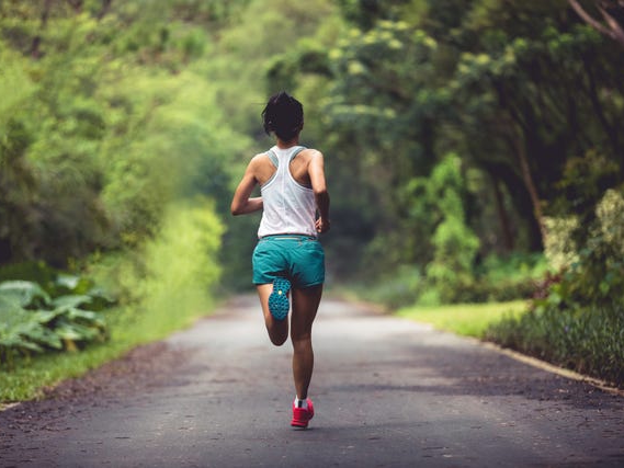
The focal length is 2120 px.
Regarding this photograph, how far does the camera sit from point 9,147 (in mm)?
31717

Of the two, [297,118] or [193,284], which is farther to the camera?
[193,284]

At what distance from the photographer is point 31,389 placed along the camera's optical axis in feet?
70.3

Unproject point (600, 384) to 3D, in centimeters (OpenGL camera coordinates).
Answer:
(275, -143, -2017)

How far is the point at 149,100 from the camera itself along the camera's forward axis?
66793 millimetres

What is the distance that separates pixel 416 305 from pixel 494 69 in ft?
56.3

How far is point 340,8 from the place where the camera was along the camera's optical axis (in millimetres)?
61597

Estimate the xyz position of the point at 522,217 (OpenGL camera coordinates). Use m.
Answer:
(6.65, 0.52, -66.90)

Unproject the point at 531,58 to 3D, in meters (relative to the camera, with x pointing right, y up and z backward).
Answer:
(4.90, 3.92, -47.33)

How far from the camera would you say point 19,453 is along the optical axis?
13.9 metres

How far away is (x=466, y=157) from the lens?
67957mm

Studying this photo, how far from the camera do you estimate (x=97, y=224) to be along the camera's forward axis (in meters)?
36.6

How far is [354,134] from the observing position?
71569mm

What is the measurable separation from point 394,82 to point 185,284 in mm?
8826

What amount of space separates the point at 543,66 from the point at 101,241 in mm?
15816

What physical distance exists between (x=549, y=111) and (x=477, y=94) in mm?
2469

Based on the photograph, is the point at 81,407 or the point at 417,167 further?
the point at 417,167

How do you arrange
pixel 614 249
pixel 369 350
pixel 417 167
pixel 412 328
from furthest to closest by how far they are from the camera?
pixel 417 167
pixel 412 328
pixel 369 350
pixel 614 249

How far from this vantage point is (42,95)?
160ft

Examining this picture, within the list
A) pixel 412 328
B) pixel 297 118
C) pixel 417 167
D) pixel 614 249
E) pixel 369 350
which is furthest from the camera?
pixel 417 167

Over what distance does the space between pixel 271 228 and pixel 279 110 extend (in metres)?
0.89

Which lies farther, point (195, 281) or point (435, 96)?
point (195, 281)

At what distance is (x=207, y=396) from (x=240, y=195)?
18.1 feet
